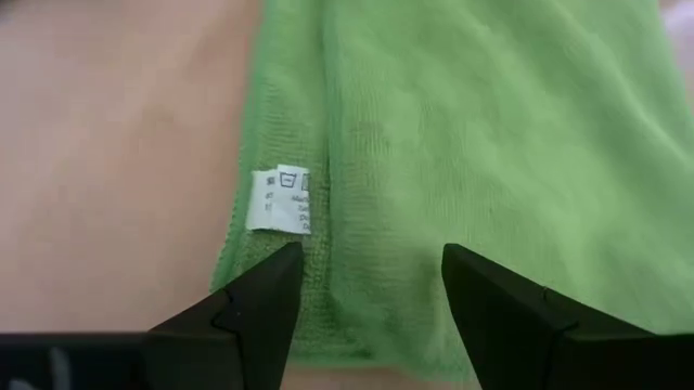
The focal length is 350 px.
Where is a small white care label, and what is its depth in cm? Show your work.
Pixel: (281, 200)
Edges: (277, 231), (284, 163)
Size in the image = √((284 - 277)² + (231 - 163)²) = 68 px
Actual size ≈ 2.2 cm
Distance from the camera = focal length · actual size / size in the image = 350 · 2.2 / 68 = 11.3 cm
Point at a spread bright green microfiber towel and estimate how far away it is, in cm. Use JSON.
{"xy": [476, 152], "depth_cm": 13.1}
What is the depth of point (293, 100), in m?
0.12
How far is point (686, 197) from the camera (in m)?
0.14
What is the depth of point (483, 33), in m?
0.15
